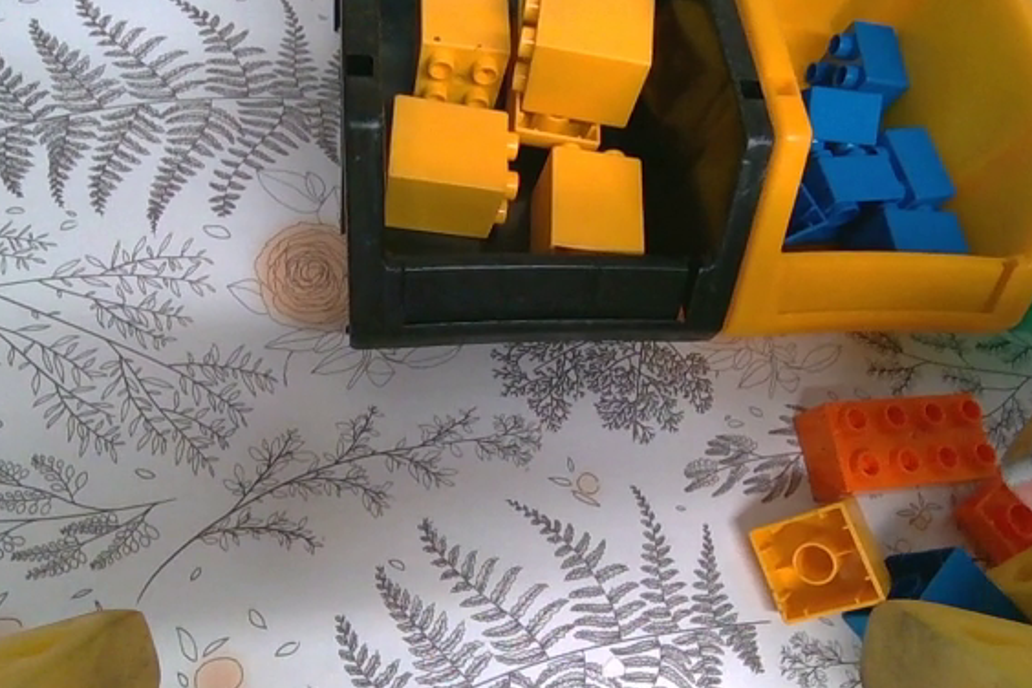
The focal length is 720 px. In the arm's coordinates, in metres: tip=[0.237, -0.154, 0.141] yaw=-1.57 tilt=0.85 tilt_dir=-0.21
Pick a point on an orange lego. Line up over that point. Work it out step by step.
Orange lego: at (877, 445)
Where the gripper would land: (407, 648)
Gap right in the picture: about 0.157 m
Gap up in the picture: about 0.063 m
Picture right, in the arm's axes = (cos(yaw), sin(yaw)) = (cos(-1.57), sin(-1.57)) = (0.001, -1.000)
Picture up, in the arm's axes = (-sin(yaw), cos(yaw)) = (1.000, 0.001)
Move = gap right * picture right + gap up * picture up = 0.157 * (0.001, -1.000) + 0.063 * (1.000, 0.001) = (0.063, -0.157) m
Goal = tip + move = (0.237, -0.154) + (0.063, -0.157) = (0.300, -0.311) m
Distance to move = sqrt(0.063^2 + (-0.157)^2) = 0.169 m
Already lined up (within 0.02 m)? 0.169 >= 0.02, so no
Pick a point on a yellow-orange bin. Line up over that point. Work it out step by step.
Yellow-orange bin: at (990, 94)
Where the gripper would land: (407, 648)
Gap right in the picture: about 0.198 m
Gap up in the picture: about 0.184 m
Picture right, in the arm's axes = (cos(yaw), sin(yaw)) = (cos(-1.57), sin(-1.57)) = (0.001, -1.000)
Picture up, in the arm's axes = (-sin(yaw), cos(yaw)) = (1.000, 0.001)
Move = gap right * picture right + gap up * picture up = 0.198 * (0.001, -1.000) + 0.184 * (1.000, 0.001) = (0.184, -0.198) m
Goal = tip + move = (0.237, -0.154) + (0.184, -0.198) = (0.421, -0.352) m
Distance to move = sqrt(0.184^2 + (-0.198)^2) = 0.270 m
Already lined up (within 0.02 m)? 0.270 >= 0.02, so no
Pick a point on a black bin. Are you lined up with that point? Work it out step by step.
Black bin: at (698, 130)
Where the gripper would land: (407, 648)
Gap right in the picture: about 0.080 m
Gap up in the picture: about 0.152 m
Picture right, in the arm's axes = (cos(yaw), sin(yaw)) = (cos(-1.57), sin(-1.57)) = (0.001, -1.000)
Picture up, in the arm's axes = (-sin(yaw), cos(yaw)) = (1.000, 0.001)
Move = gap right * picture right + gap up * picture up = 0.080 * (0.001, -1.000) + 0.152 * (1.000, 0.001) = (0.152, -0.080) m
Goal = tip + move = (0.237, -0.154) + (0.152, -0.080) = (0.389, -0.234) m
Distance to move = sqrt(0.152^2 + (-0.080)^2) = 0.172 m
Lined up (within 0.02 m)? 0.172 >= 0.02, so no
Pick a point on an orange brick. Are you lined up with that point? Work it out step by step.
Orange brick: at (994, 518)
Where the gripper would land: (407, 648)
Gap right in the picture: about 0.205 m
Gap up in the picture: about 0.040 m
Picture right, in the arm's axes = (cos(yaw), sin(yaw)) = (cos(-1.57), sin(-1.57)) = (0.001, -1.000)
Picture up, in the arm's axes = (-sin(yaw), cos(yaw)) = (1.000, 0.001)
Move = gap right * picture right + gap up * picture up = 0.205 * (0.001, -1.000) + 0.040 * (1.000, 0.001) = (0.040, -0.205) m
Goal = tip + move = (0.237, -0.154) + (0.040, -0.205) = (0.277, -0.359) m
Distance to move = sqrt(0.040^2 + (-0.205)^2) = 0.209 m
Lined up (within 0.02 m)? 0.209 >= 0.02, so no
